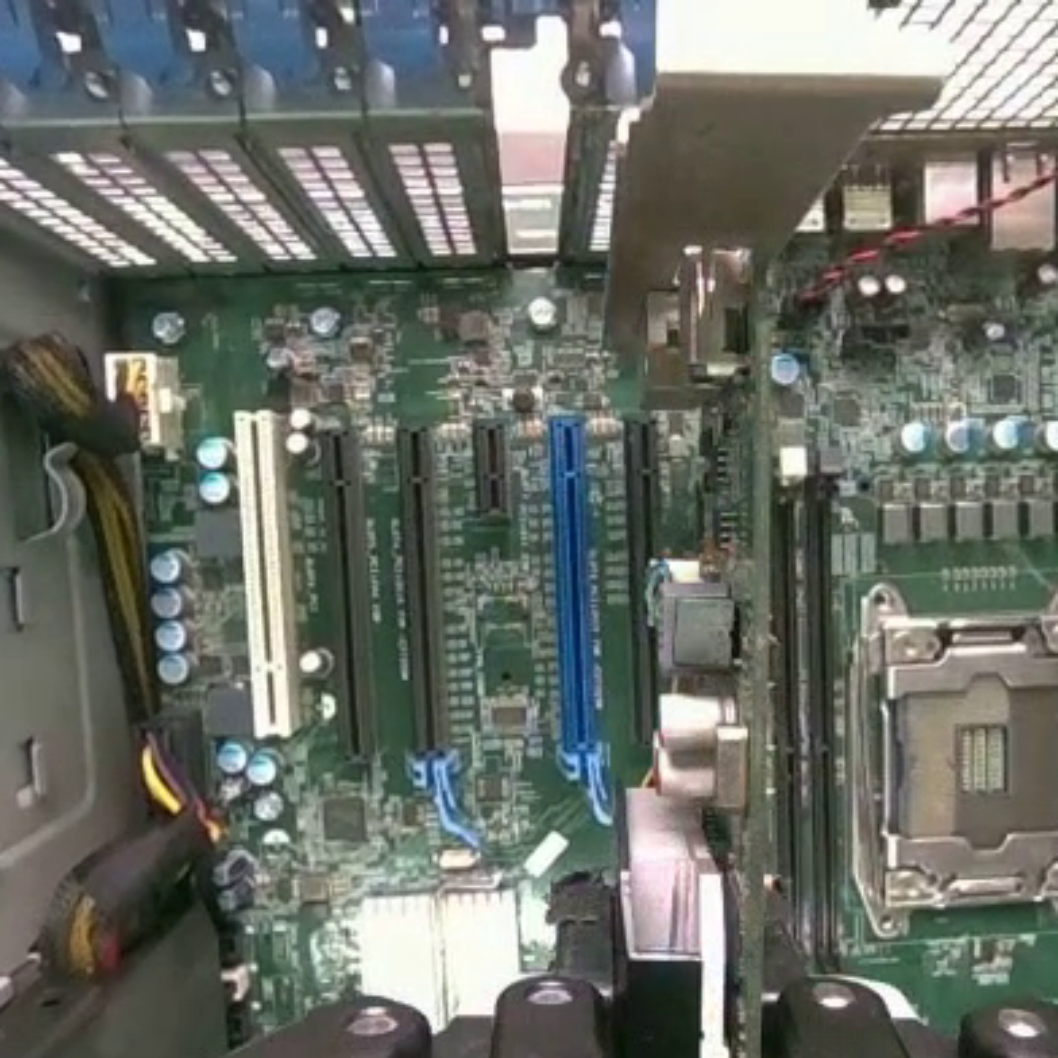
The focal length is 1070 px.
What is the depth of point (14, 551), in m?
0.231
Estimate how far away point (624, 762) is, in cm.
29.6
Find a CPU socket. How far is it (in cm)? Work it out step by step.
Position in the image: (978, 713)
Opposite edges: (974, 618), (986, 903)
Span in pixels = √((986 - 974)² + (903 - 618)²) = 285 px
Real span ≈ 8.2 cm
Depth = focal length × real span / span in pixels = 1070 × 8.2 / 285 = 30.8 cm
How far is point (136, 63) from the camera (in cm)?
16.8
